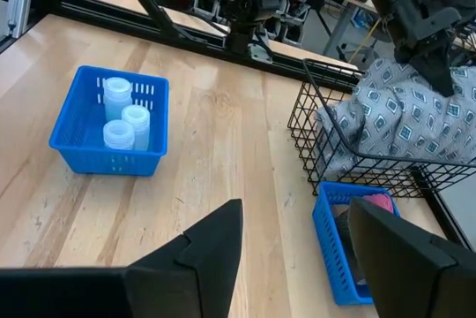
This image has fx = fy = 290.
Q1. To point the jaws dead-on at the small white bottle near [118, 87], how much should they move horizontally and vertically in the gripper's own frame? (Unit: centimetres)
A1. 20.4 centimetres to the left / 1.4 centimetres up

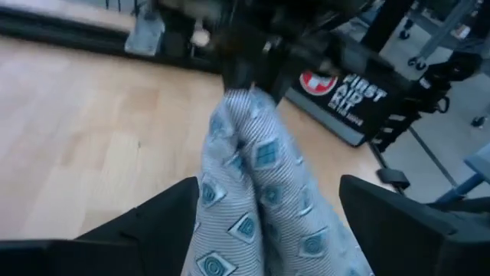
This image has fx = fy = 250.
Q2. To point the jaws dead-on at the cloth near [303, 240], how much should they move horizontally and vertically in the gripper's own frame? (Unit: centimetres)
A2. 2.5 centimetres to the right / 5.6 centimetres down

